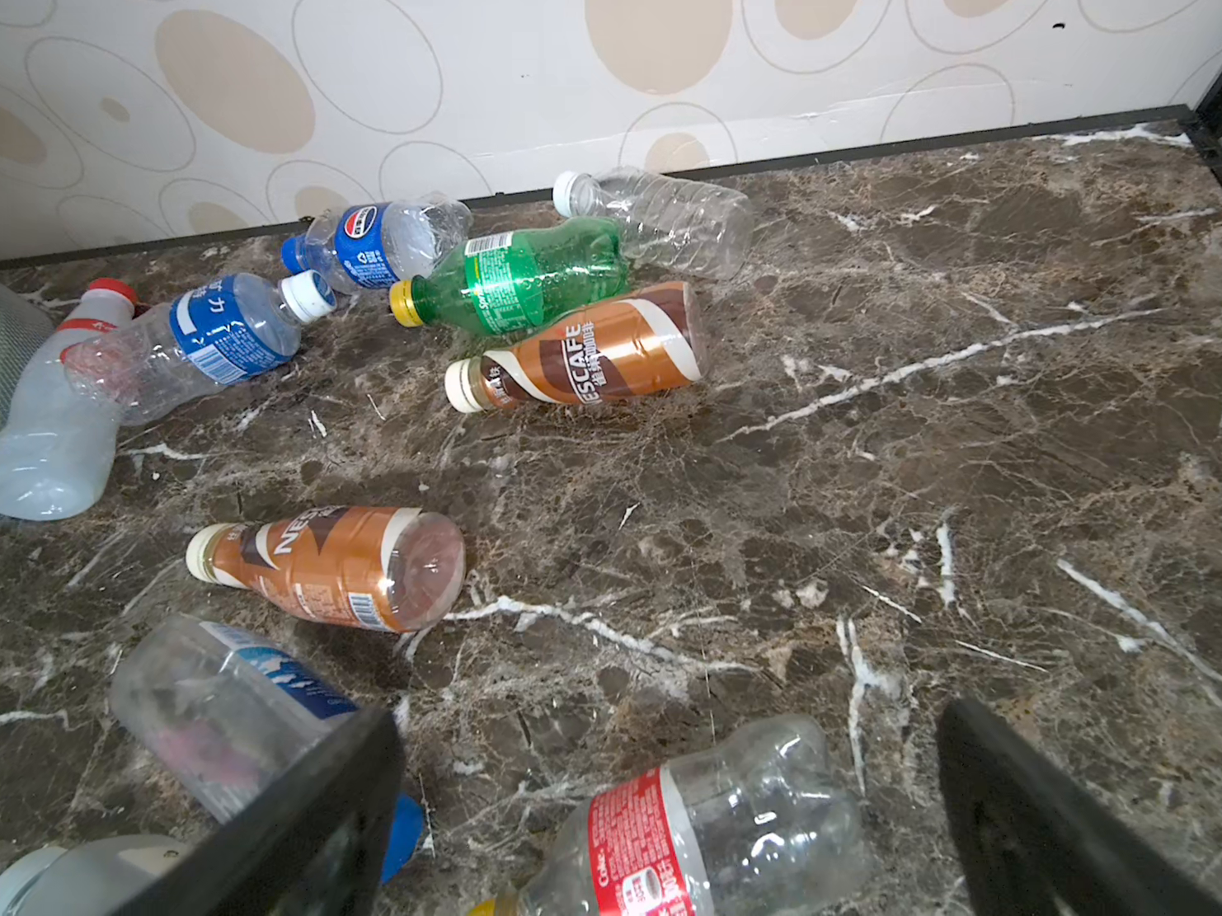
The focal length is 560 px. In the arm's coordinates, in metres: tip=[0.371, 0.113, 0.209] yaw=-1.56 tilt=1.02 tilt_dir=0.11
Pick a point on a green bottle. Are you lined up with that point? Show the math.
Green bottle: pixel (530, 274)
Where the gripper would land if lowered vertically: (725, 756)
Gap right in the image ≈ -0.108 m
Gap up in the image ≈ 0.249 m
Image right, in the arm's axes = (cos(yaw), sin(yaw)) = (cos(-1.56), sin(-1.56)) = (0.011, -1.000)
Image up, in the arm's axes = (-sin(yaw), cos(yaw)) = (1.000, 0.011)
Move = gap right · image right + gap up · image up = -0.108 · (0.011, -1.000) + 0.249 · (1.000, 0.011) = (0.248, 0.111) m
Goal = tip + move = (0.371, 0.113) + (0.248, 0.111) = (0.619, 0.224) m
Length of the move = √(0.248² + 0.111²) = 0.272 m
Lined up (within 0.02 m)? 0.272 ≥ 0.02, so no
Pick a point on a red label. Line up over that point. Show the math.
Red label: pixel (640, 883)
Where the gripper would land if lowered vertically: (725, 756)
Gap right in the image ≈ -0.032 m
Gap up in the image ≈ -0.037 m
Image right, in the arm's axes = (cos(yaw), sin(yaw)) = (cos(-1.56), sin(-1.56)) = (0.011, -1.000)
Image up, in the arm's axes = (-sin(yaw), cos(yaw)) = (1.000, 0.011)
Move = gap right · image right + gap up · image up = -0.032 · (0.011, -1.000) + (-0.037) · (1.000, 0.011) = (-0.037, 0.032) m
Goal = tip + move = (0.371, 0.113) + (-0.037, 0.032) = (0.334, 0.145) m
Length of the move = √((-0.037)² + 0.032²) = 0.049 m
Lined up to begin with (within 0.02 m)? 0.049 ≥ 0.02, so no
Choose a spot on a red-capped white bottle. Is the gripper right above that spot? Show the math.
Red-capped white bottle: pixel (40, 477)
Where the gripper would land if lowered vertically: (725, 756)
Gap right in the image ≈ -0.400 m
Gap up in the image ≈ 0.138 m
Image right, in the arm's axes = (cos(yaw), sin(yaw)) = (cos(-1.56), sin(-1.56)) = (0.011, -1.000)
Image up, in the arm's axes = (-sin(yaw), cos(yaw)) = (1.000, 0.011)
Move = gap right · image right + gap up · image up = -0.400 · (0.011, -1.000) + 0.138 · (1.000, 0.011) = (0.134, 0.402) m
Goal = tip + move = (0.371, 0.113) + (0.134, 0.402) = (0.505, 0.515) m
Length of the move = √(0.134² + 0.402²) = 0.424 m
Lined up (within 0.02 m)? 0.424 ≥ 0.02, so no
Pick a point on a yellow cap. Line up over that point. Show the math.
Yellow cap: pixel (403, 306)
Where the gripper would land if lowered vertically: (725, 756)
Gap right in the image ≈ -0.202 m
Gap up in the image ≈ 0.249 m
Image right, in the arm's axes = (cos(yaw), sin(yaw)) = (cos(-1.56), sin(-1.56)) = (0.011, -1.000)
Image up, in the arm's axes = (-sin(yaw), cos(yaw)) = (1.000, 0.011)
Move = gap right · image right + gap up · image up = -0.202 · (0.011, -1.000) + 0.249 · (1.000, 0.011) = (0.247, 0.205) m
Goal = tip + move = (0.371, 0.113) + (0.247, 0.205) = (0.618, 0.318) m
Length of the move = √(0.247² + 0.205²) = 0.321 m
Lined up to begin with (within 0.02 m)? 0.321 ≥ 0.02, so no
